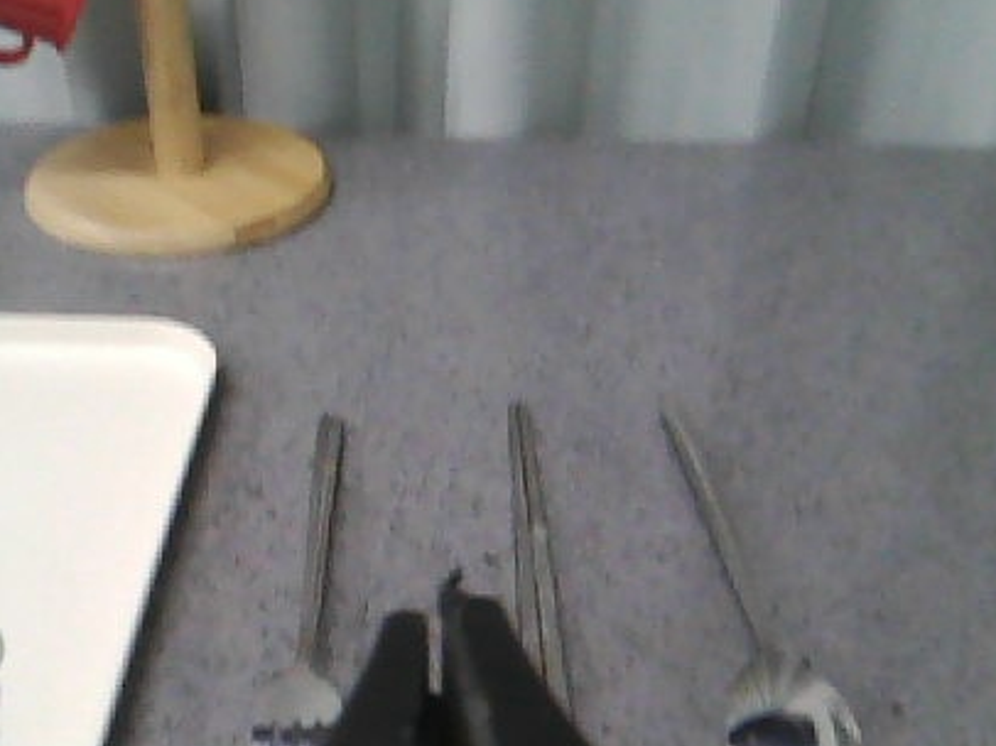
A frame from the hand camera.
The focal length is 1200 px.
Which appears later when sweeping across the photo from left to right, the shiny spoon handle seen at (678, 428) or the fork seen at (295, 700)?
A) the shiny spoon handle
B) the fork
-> A)
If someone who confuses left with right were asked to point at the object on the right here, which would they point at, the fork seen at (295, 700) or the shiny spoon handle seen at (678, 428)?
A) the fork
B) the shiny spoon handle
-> A)
